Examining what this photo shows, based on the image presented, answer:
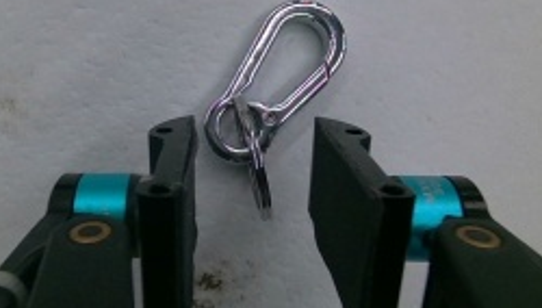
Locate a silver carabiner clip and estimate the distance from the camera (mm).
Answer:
[278,74], 127 mm

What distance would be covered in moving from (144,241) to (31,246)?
0.68 inches

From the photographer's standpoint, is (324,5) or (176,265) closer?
(176,265)

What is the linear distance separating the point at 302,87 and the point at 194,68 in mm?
29

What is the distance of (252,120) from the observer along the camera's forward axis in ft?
0.405

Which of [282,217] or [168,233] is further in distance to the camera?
[282,217]

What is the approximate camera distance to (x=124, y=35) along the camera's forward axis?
4.63 inches

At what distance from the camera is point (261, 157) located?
123 millimetres

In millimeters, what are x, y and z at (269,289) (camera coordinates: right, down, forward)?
(-1, 36, 126)

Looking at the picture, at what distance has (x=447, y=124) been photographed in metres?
0.137

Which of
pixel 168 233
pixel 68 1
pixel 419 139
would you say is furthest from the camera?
pixel 419 139

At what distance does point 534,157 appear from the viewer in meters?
0.143

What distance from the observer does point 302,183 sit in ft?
0.421

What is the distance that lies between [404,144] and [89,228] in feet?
0.304

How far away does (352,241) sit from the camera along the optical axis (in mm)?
82

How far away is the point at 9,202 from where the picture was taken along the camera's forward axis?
111 mm

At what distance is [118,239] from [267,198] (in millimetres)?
62

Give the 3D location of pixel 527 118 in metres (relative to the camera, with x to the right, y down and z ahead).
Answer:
(0.072, -0.010, 0.143)
